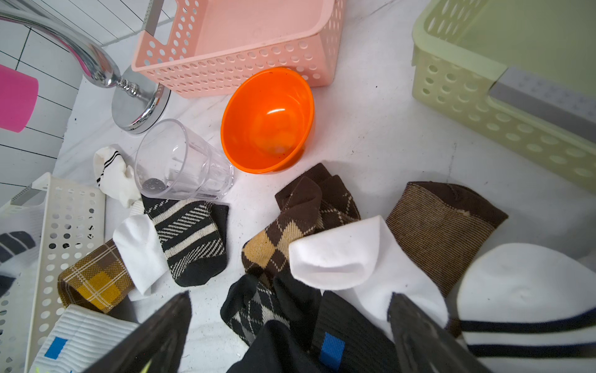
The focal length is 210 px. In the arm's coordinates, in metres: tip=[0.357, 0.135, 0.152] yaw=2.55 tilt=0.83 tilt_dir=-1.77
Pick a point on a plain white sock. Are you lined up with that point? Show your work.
Plain white sock: at (351, 258)
Spot straight below the gripper: (326, 284)
Offset right in the picture ≈ 0.019 m
Offset up in the picture ≈ 0.017 m
Picture right, in the arm's axes = (cos(yaw), sin(yaw)) = (cos(2.55), sin(2.55)) = (-0.830, 0.558)
Picture up, in the arm's axes = (-sin(yaw), cos(yaw)) = (-0.558, -0.830)
Move = offset right × picture right + offset up × picture up = 0.019 × (-0.830, 0.558) + 0.017 × (-0.558, -0.830) = (-0.025, -0.004) m
Target = tip + move = (0.357, 0.135) + (-0.025, -0.004) = (0.332, 0.131) m
Distance to move = √((-0.025)² + (-0.004)²) = 0.025 m
Lined up (within 0.02 m)? 0.025 ≥ 0.02, so no
